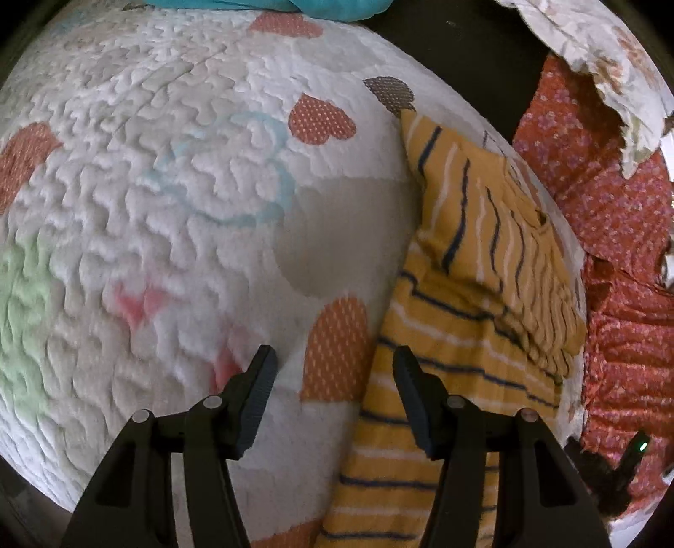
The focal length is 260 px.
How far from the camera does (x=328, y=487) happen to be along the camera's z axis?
0.364 feet

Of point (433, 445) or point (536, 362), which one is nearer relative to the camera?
point (433, 445)

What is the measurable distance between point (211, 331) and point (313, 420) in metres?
0.066

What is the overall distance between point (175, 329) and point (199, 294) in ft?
0.066

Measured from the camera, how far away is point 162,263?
0.105 metres

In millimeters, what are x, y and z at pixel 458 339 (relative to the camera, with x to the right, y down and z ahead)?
(81, 37, 154)

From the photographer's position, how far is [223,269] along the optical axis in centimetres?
11.9

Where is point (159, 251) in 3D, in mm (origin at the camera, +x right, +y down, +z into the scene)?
(-85, -16, 105)

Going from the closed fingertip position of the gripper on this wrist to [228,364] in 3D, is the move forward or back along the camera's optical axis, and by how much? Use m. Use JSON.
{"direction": "back", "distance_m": 0.023}

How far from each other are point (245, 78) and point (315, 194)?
0.123m

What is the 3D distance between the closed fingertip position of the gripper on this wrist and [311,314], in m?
0.023

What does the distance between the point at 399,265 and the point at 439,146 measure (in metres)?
0.122

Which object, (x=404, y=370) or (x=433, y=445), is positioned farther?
(x=404, y=370)

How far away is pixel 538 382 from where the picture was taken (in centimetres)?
21.6

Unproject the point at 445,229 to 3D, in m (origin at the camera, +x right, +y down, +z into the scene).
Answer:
(0.073, -0.036, 0.159)

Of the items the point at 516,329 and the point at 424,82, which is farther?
the point at 424,82

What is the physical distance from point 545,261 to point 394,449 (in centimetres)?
30.8

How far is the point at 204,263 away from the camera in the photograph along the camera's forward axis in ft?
0.376

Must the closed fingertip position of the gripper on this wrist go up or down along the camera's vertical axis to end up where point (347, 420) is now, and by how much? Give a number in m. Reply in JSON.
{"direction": "down", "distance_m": 0.037}

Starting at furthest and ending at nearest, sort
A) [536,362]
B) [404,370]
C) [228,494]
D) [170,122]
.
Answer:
1. [536,362]
2. [170,122]
3. [404,370]
4. [228,494]

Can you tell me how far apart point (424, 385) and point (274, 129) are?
0.572 ft

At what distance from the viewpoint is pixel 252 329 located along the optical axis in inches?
4.59

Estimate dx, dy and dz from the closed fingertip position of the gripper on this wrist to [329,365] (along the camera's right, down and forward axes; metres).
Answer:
(-0.002, 0.007, -0.002)

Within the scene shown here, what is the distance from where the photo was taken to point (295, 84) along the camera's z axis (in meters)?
0.170

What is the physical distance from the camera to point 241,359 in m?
0.111

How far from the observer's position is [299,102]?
0.167 metres

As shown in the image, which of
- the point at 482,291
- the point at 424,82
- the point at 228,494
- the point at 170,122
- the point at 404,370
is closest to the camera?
the point at 228,494
